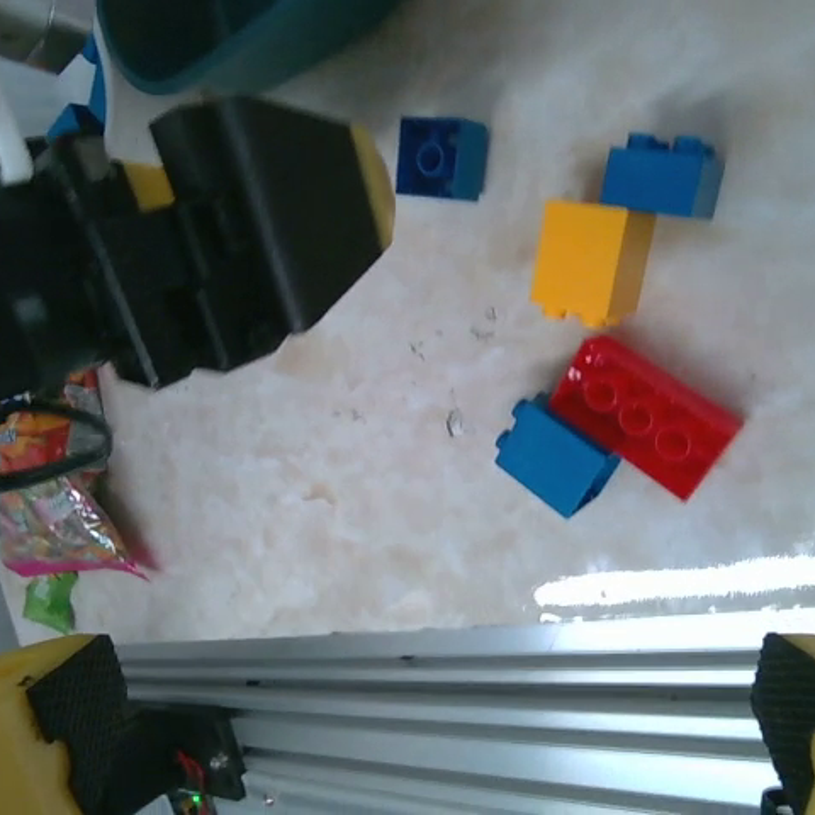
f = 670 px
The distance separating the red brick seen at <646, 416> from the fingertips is 173 mm.
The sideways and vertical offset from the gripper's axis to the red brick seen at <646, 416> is 77 mm right and 35 mm down.
